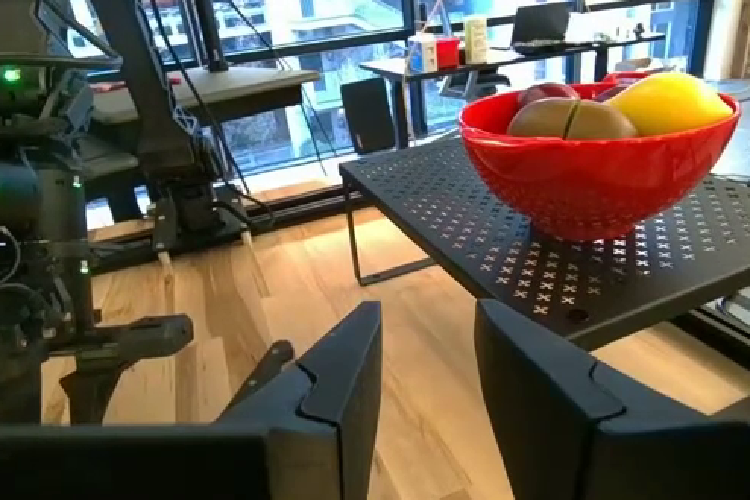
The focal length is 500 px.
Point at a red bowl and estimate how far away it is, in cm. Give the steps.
Location: (586, 186)
Opposite edges: (474, 165), (710, 167)
Apparent span = √((710 − 474)² + (167 − 165)²) = 236 px
Actual span ≈ 11.9 cm
Distance = focal length × actual span ÷ apparent span = 500 × 11.9 ÷ 236 = 25.2 cm
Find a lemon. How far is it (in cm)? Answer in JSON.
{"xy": [671, 104], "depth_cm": 24.9}
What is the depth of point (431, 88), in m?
3.528
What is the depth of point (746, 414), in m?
0.331
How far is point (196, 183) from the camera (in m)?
0.654
